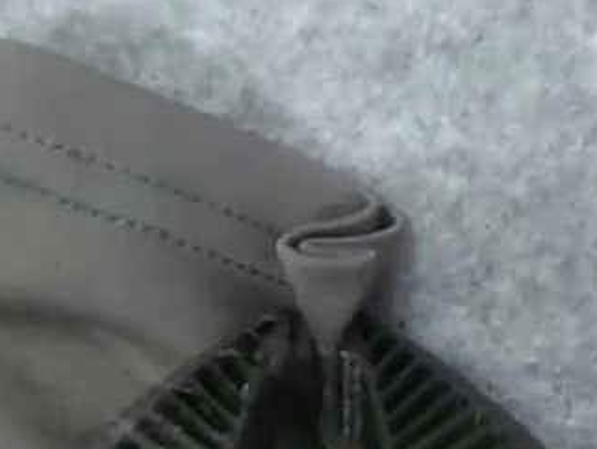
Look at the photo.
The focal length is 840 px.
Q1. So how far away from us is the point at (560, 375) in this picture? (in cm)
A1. 13.0 centimetres

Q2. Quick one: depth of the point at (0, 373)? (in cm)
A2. 13.3 centimetres

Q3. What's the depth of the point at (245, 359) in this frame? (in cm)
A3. 11.5 centimetres

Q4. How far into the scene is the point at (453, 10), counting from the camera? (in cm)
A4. 12.1 centimetres

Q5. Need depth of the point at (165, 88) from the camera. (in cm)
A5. 12.7 centimetres

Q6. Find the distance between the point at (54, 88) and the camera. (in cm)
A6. 12.6 centimetres

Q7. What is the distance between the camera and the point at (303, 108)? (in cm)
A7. 12.6 centimetres

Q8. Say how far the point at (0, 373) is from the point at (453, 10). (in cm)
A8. 8.7 centimetres

